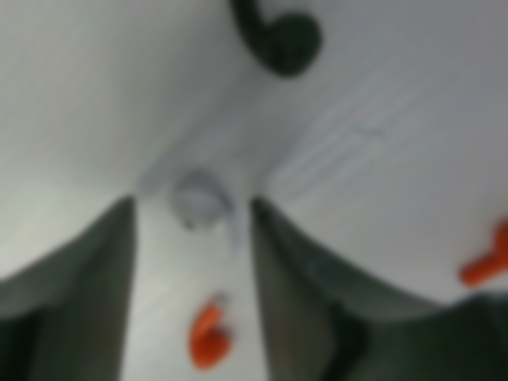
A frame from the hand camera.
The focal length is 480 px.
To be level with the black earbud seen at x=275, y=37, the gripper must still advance 0.5 in.
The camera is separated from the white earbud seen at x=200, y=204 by 5.9 in.
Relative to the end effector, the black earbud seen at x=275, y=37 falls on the right.
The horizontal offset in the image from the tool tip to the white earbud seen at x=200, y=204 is 0.1 in to the right.
